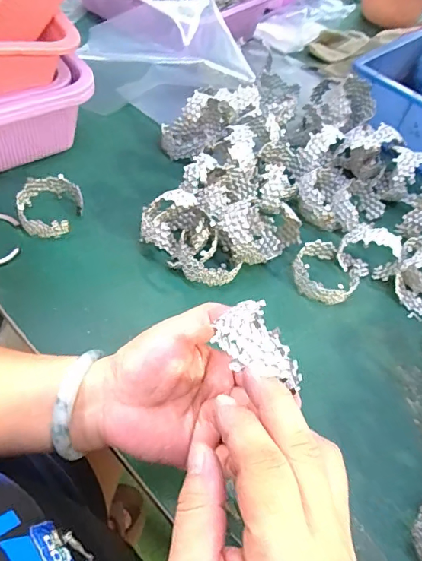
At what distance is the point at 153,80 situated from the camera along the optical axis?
0.581m

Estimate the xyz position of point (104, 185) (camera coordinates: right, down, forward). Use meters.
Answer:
(-0.119, -0.106, 0.475)

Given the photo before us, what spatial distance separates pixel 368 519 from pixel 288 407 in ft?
0.584

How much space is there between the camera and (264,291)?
15.96 inches

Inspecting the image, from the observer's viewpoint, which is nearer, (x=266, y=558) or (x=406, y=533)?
(x=266, y=558)

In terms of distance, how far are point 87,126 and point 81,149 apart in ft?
0.148

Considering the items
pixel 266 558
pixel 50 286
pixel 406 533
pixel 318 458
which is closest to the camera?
pixel 266 558

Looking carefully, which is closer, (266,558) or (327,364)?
(266,558)

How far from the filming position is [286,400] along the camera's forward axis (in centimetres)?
18.8

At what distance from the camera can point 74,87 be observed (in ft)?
1.370

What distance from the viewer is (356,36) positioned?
703 mm

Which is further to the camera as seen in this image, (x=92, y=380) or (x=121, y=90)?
(x=121, y=90)

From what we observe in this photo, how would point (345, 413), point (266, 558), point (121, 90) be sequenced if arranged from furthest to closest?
point (121, 90) → point (345, 413) → point (266, 558)

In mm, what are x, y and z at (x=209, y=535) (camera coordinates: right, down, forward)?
(-1, 103, 170)

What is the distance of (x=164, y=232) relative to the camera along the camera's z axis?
383 mm

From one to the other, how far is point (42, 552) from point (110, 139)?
45.3cm

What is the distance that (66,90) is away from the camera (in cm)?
41.4

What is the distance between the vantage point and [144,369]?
0.804ft

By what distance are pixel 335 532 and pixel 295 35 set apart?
0.779m

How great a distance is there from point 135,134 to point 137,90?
0.311 feet

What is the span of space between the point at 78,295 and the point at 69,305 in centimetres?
1.3

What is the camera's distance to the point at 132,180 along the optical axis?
0.487 meters

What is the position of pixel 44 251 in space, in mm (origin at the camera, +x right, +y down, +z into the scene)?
(-162, -28, 410)
